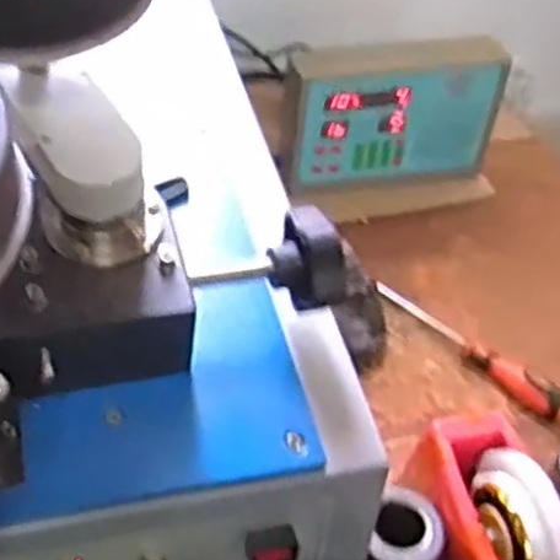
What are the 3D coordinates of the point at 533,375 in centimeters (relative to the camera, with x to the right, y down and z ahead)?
(21.2, 8.0, 74.2)

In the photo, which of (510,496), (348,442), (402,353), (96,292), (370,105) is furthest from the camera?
(370,105)

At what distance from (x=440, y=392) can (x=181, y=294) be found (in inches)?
14.76

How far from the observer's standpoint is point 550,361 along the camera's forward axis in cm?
78.2

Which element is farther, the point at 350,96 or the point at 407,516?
the point at 350,96

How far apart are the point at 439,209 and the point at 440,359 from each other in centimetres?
21.5

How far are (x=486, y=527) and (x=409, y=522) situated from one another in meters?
0.05

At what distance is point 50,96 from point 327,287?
0.19m

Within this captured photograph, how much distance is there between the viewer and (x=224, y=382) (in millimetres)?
502

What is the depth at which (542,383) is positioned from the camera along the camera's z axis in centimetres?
73.6

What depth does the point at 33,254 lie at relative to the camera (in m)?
0.44

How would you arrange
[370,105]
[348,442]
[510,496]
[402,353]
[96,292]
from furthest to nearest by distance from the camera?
[370,105] > [402,353] > [510,496] > [348,442] > [96,292]

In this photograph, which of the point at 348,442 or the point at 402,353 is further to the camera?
the point at 402,353

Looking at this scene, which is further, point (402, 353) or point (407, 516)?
point (402, 353)

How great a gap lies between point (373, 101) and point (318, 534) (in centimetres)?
48.8

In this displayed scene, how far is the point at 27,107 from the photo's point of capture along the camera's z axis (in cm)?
43.4

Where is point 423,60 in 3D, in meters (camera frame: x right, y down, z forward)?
(0.147, -0.230, 0.873)

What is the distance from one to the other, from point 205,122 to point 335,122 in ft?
0.92

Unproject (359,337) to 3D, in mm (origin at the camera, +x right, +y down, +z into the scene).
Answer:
(68, 50, 749)

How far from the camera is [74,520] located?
0.45 metres

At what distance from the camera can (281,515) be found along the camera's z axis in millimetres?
498

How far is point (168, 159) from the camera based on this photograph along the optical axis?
58.1cm

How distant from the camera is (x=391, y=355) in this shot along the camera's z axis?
777 mm
